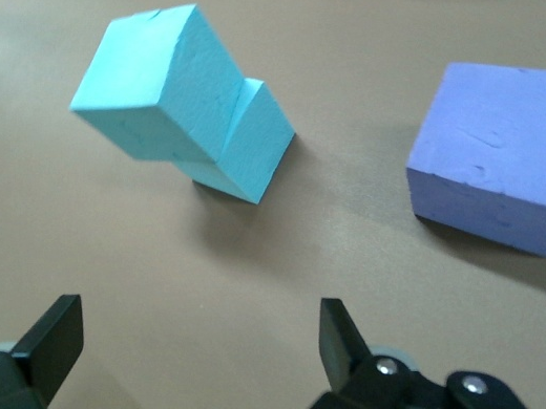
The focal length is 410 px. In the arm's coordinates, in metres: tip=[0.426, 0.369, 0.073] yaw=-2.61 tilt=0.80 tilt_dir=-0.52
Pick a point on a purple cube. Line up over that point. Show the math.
Purple cube: at (486, 159)
Spot straight below the gripper: (279, 334)
Gap right in the picture ≈ 0.117 m
Gap up in the picture ≈ 0.049 m
Picture right, in the arm's axes = (cos(yaw), sin(yaw)) = (cos(-2.61), sin(-2.61)) = (-0.862, -0.507)
Picture up, in the arm's axes = (-sin(yaw), cos(yaw)) = (0.507, -0.862)
Move = gap right * picture right + gap up * picture up = 0.117 * (-0.862, -0.507) + 0.049 * (0.507, -0.862) = (-0.076, -0.102) m
New position = tip + move = (0.426, 0.369) + (-0.076, -0.102) = (0.350, 0.267) m
Length of the move = sqrt((-0.076)^2 + (-0.102)^2) = 0.127 m
Already lined up (within 0.02 m)? 0.127 >= 0.02, so no
